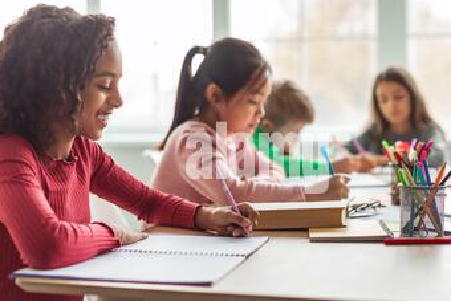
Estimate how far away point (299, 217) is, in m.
1.255
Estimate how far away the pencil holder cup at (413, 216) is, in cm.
115.2
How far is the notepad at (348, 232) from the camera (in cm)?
117.7
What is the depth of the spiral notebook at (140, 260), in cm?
96.4
